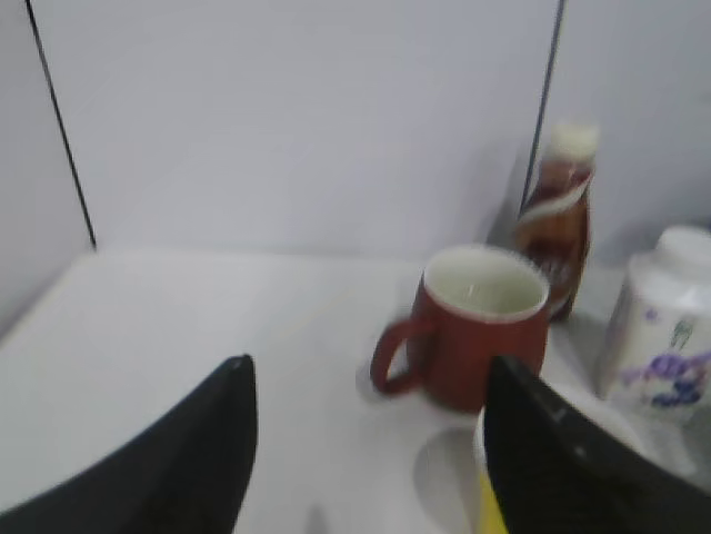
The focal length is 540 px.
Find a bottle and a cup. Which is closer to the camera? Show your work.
Bottle: at (551, 234), depth ≈ 49.0 cm
Cup: at (464, 328), depth ≈ 37.9 cm
Compare the depths: 37.9 < 49.0
Answer: cup
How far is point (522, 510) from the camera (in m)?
0.096
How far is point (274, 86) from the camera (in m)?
0.564
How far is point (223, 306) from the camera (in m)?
0.529
